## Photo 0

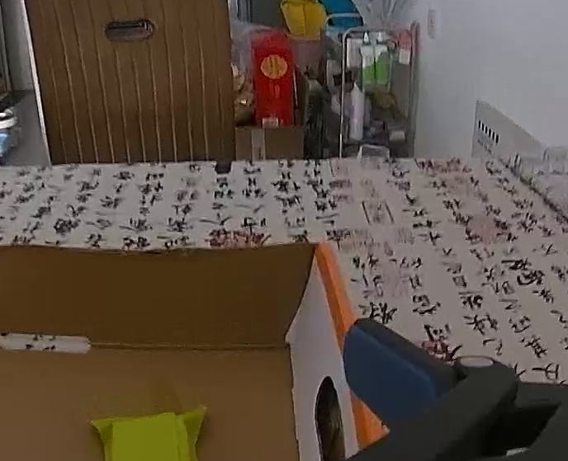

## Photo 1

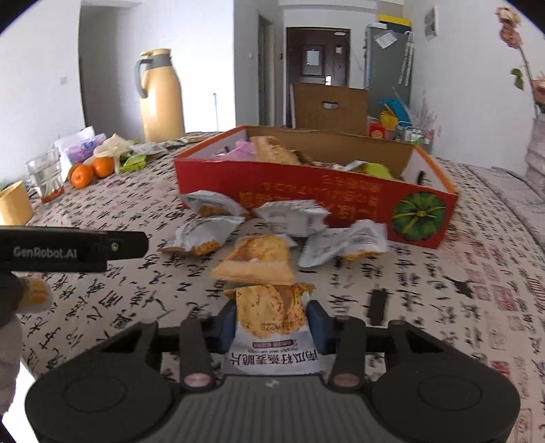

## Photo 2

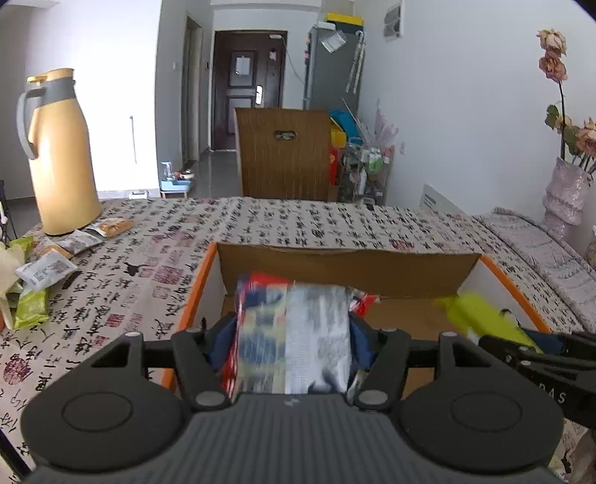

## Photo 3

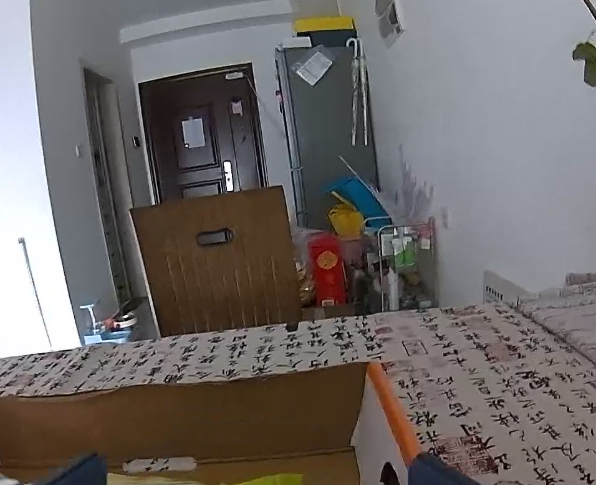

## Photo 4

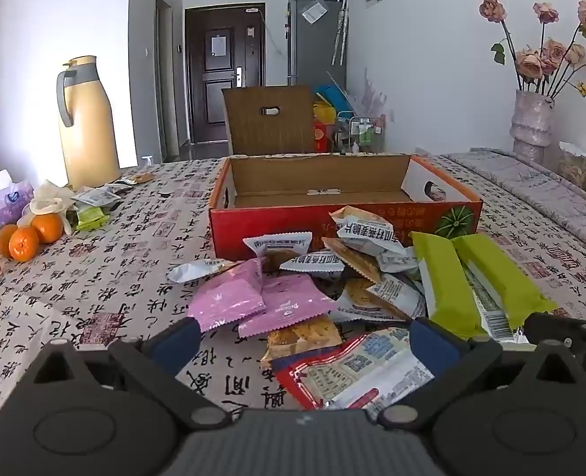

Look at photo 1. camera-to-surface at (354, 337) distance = 7.8 centimeters
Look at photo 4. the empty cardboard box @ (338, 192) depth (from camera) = 57.2 centimeters
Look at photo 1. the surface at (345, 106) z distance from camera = 109.3 centimeters
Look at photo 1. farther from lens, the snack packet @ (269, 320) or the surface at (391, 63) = The surface at (391, 63)
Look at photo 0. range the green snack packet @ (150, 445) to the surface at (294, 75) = 173.2 centimeters
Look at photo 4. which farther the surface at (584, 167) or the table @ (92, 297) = The surface at (584, 167)
